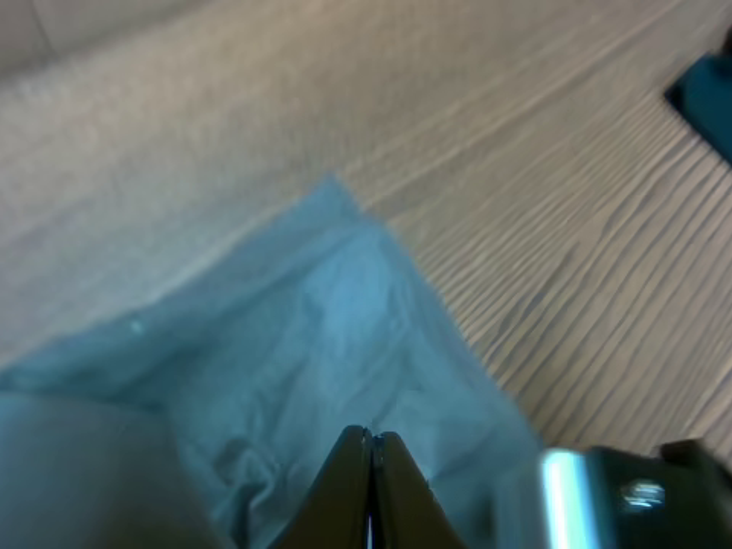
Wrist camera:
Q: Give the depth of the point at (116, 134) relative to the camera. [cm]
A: Around 25.7 centimeters.
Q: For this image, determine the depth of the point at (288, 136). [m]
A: The point at (288, 136) sits about 0.282 meters away.
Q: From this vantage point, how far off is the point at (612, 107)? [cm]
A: Roughly 35.7 centimeters.
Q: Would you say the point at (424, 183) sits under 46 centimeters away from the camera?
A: yes
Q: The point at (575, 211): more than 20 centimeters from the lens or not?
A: yes
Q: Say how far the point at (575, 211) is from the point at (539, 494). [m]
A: 0.240 meters
